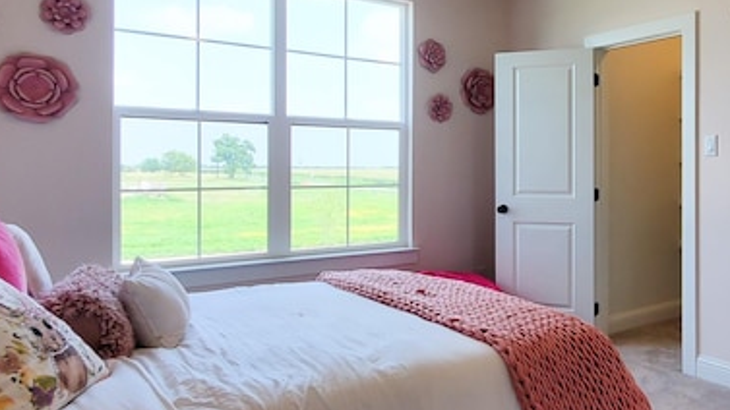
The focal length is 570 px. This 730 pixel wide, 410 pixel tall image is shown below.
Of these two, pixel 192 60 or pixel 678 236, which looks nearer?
pixel 192 60

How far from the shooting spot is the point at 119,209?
3125 mm

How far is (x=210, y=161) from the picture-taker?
334cm

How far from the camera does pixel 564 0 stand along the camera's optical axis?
3821mm

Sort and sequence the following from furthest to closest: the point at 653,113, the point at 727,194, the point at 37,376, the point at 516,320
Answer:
the point at 653,113
the point at 727,194
the point at 516,320
the point at 37,376

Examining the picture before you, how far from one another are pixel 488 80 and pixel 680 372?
2321 millimetres

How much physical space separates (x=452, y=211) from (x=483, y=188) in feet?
1.12

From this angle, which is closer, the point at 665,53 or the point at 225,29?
the point at 225,29

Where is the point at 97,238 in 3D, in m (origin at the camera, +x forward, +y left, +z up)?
(3.02, 1.34, -0.16)

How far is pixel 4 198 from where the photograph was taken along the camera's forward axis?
2.82 m

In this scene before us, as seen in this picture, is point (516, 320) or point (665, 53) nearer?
point (516, 320)

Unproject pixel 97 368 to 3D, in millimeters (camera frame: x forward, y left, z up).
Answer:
(1369, 600, -367)

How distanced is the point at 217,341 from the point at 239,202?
5.99 feet

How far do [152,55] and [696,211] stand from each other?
10.4 feet

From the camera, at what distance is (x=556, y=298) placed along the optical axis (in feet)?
12.4

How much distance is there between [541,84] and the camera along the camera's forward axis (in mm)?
3776

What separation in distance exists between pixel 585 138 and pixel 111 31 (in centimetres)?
287

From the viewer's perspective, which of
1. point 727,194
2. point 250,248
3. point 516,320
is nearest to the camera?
point 516,320

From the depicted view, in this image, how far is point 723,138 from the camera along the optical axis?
115 inches

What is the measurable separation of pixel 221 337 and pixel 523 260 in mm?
2645

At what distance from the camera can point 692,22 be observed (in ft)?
9.90

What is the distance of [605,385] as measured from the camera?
1.69 m

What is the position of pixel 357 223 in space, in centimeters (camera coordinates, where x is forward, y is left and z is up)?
(384, 4, -12)
